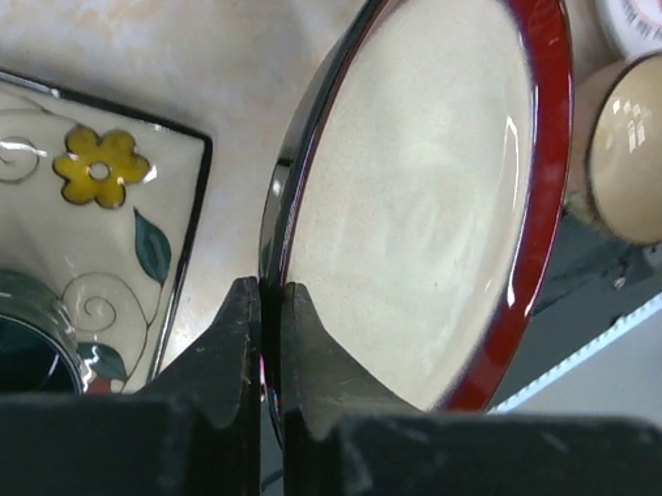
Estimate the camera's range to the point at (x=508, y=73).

I'd say 0.225 meters.

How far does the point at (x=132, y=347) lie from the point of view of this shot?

0.321 meters.

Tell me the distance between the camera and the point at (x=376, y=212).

Somewhere near 0.186 meters.

